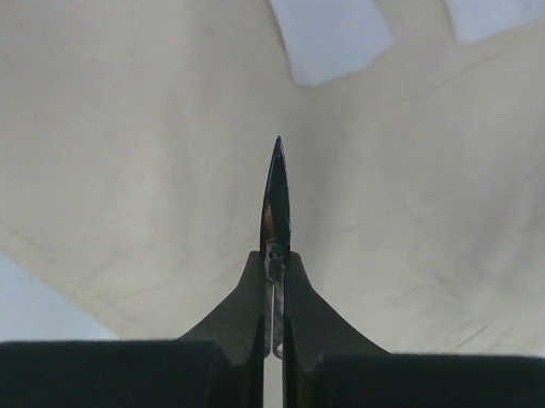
> what is distance of the surface at 467,292 to the camera
Report lengths in cm.
33.1
> Determine whether the surface at 27,277 or the surface at 300,301 is closer to the camera.
surface at 300,301
> Estimate how far from the lens the surface at 422,137 is. Report lengths in cm.
27.0
> What depth would a depth sensor at the camera report for the surface at 123,158 (cm)?
23.9
> How far is the surface at 160,178 from where the picture was taken (cm)?
24.8
> How far apart are the surface at 422,137 and the surface at 467,292 in real space, point to point (cm)?
14.2
> The surface at 300,301 is how far from the surface at 344,204 (cm)?
18.8
> How far into the scene is the surface at 344,204, counting from the camera (cm)?
27.8
